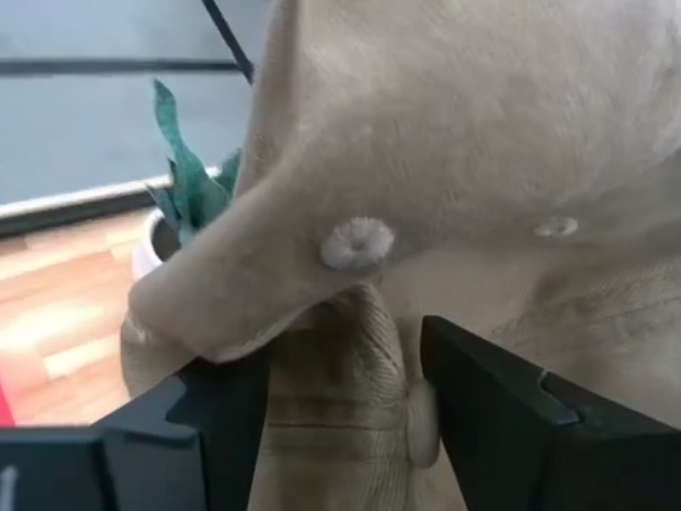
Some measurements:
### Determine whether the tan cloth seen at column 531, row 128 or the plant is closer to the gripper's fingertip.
the tan cloth

